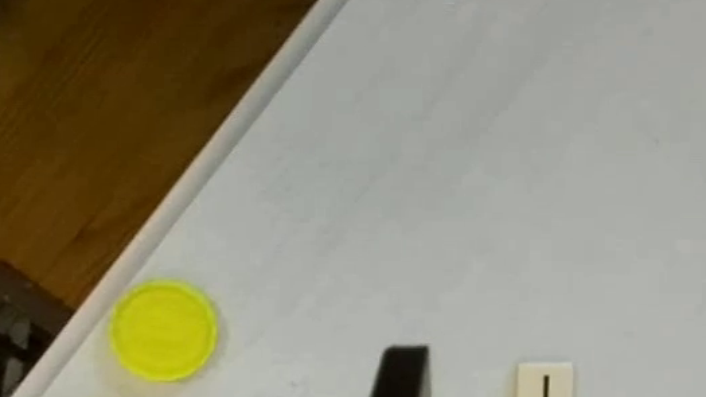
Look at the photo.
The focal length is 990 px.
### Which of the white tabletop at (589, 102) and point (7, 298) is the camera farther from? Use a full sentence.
Checking the white tabletop at (589, 102) against point (7, 298), the farther from the camera turns out to be point (7, 298).

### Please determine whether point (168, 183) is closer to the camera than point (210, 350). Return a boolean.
False

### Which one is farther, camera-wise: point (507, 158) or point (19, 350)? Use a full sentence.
Of the pair point (507, 158) and point (19, 350), the one farther out is point (19, 350).

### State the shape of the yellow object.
The yellow object is round.

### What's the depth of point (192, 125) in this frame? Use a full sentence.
From the lens, point (192, 125) is about 979 mm away.

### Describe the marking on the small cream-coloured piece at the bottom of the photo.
It has a dark vertical line on it.

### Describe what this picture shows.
A white tabletop beside a brown wooden surface holds a round yellow object near its edge, with a dark object and a small cream-coloured piece with a black mark at the bottom of the view.

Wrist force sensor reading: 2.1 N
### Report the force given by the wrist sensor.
2.1 N

